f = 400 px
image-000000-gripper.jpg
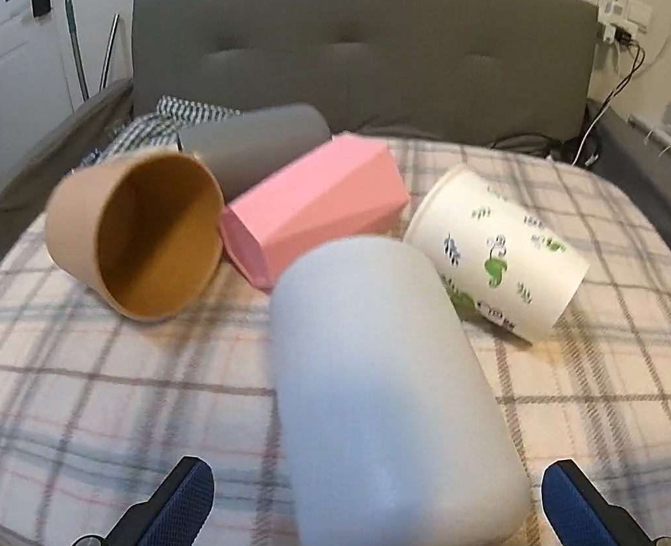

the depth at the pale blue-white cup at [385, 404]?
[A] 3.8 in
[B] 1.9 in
A
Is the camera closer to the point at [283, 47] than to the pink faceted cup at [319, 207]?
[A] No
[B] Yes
A
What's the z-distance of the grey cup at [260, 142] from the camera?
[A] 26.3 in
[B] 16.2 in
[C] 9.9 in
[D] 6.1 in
C
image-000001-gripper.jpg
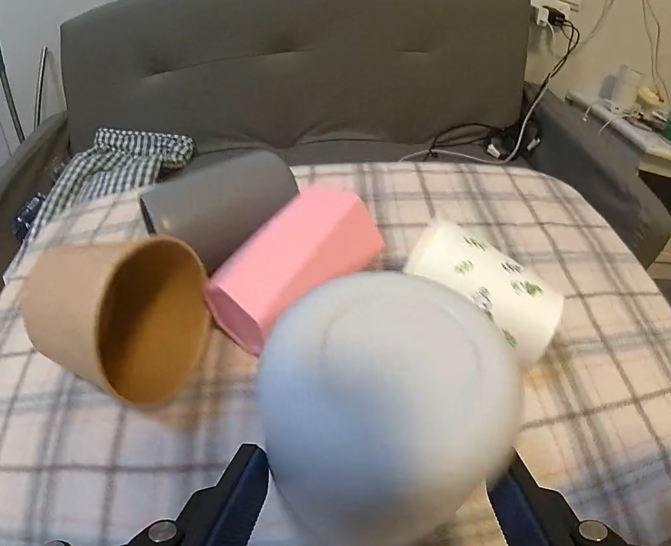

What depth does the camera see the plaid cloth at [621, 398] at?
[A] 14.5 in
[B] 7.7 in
B
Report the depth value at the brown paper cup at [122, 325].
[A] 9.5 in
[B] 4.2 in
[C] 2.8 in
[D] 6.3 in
A
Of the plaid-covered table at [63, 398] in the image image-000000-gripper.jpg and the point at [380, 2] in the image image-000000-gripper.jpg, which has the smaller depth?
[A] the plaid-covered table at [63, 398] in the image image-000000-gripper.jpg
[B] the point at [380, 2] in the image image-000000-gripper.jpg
A
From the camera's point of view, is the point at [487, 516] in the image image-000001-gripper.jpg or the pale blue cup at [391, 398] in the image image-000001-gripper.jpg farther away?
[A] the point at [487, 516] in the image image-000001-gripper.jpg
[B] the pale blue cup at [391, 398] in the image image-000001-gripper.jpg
A
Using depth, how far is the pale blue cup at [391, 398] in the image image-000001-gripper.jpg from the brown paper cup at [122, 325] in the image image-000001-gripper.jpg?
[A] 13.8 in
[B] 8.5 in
B
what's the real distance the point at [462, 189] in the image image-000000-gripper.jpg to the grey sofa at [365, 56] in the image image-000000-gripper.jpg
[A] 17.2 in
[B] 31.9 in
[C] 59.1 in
B
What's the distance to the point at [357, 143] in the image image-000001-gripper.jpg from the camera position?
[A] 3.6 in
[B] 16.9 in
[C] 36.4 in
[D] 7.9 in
C
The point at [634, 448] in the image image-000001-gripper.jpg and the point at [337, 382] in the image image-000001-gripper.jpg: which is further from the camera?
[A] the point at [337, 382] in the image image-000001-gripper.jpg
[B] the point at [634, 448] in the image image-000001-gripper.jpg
B
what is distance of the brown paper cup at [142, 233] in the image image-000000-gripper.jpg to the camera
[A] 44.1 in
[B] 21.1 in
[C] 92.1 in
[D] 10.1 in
D
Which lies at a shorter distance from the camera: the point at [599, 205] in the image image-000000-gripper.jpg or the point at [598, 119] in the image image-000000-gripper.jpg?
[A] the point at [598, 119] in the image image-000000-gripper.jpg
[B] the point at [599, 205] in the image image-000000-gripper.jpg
B
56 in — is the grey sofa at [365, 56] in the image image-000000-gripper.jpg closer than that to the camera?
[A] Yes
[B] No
A
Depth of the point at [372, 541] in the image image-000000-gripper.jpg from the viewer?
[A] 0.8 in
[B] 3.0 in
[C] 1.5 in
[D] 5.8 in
B
